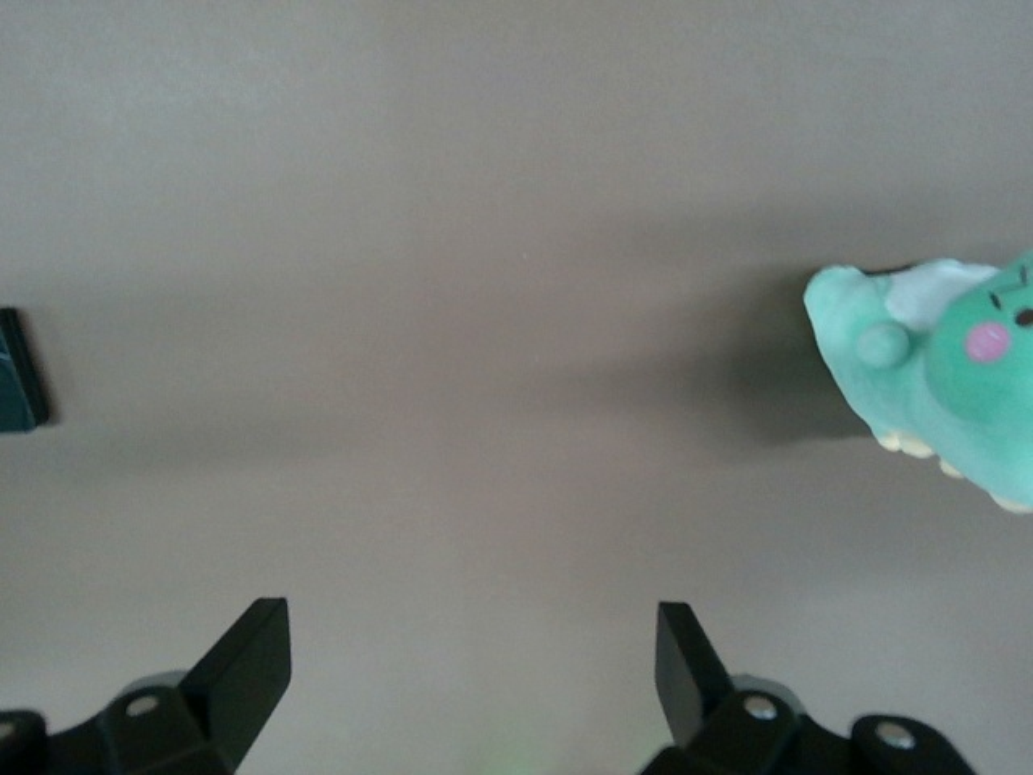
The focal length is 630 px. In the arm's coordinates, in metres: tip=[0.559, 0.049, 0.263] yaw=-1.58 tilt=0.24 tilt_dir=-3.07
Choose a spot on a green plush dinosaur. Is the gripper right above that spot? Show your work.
Green plush dinosaur: at (927, 343)
Going straight down, the gripper lands at: (491, 336)
Gap right in the image: about 0.221 m
Gap up in the image: about 0.025 m
Image right, in the arm's axes = (cos(yaw), sin(yaw)) = (cos(-1.58), sin(-1.58)) = (-0.009, -1.000)
Image up, in the arm's axes = (-sin(yaw), cos(yaw)) = (1.000, -0.009)
Move = gap right * image right + gap up * image up = 0.221 * (-0.009, -1.000) + 0.025 * (1.000, -0.009) = (0.023, -0.221) m
Goal = tip + move = (0.559, 0.049) + (0.023, -0.221) = (0.582, -0.172) m
Distance to move = sqrt(0.023^2 + (-0.221)^2) = 0.222 m
Lined up (within 0.02 m)? 0.222 >= 0.02, so no
